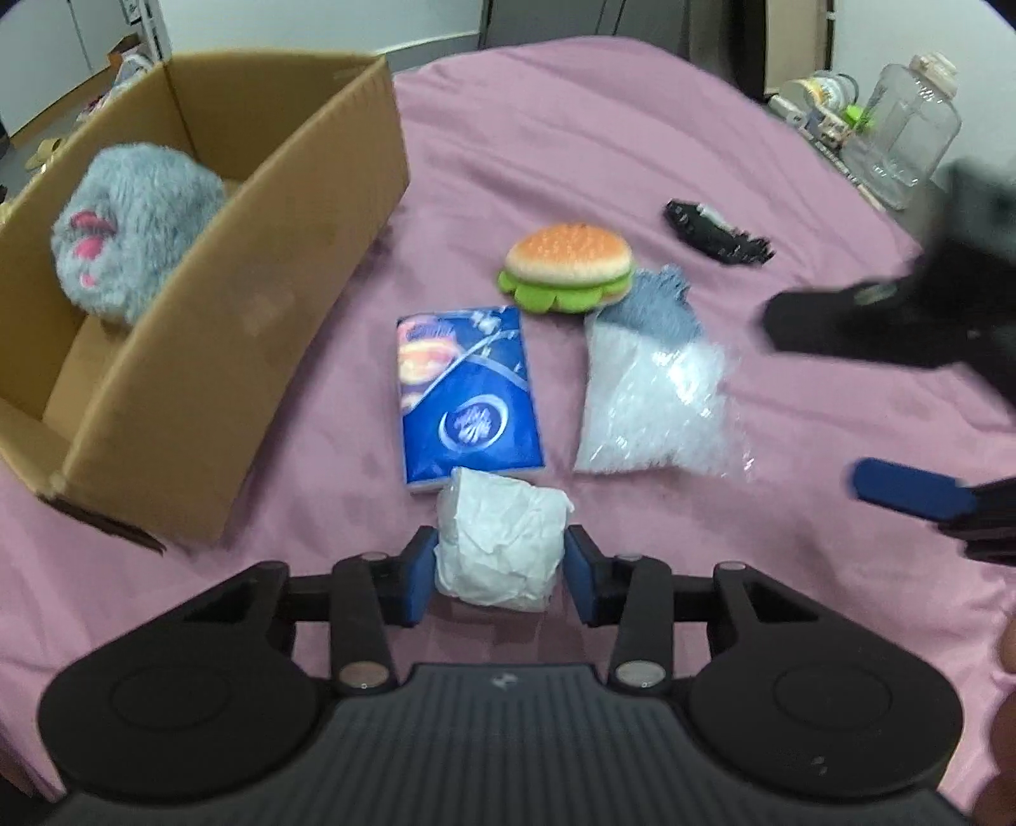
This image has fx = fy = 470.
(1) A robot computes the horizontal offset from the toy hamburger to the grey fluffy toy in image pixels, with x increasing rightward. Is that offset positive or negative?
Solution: negative
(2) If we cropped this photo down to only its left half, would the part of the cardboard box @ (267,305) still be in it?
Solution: yes
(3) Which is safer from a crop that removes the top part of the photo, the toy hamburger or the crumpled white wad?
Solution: the crumpled white wad
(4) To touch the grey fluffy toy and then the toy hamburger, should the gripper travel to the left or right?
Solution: right
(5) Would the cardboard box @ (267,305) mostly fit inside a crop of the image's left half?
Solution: yes
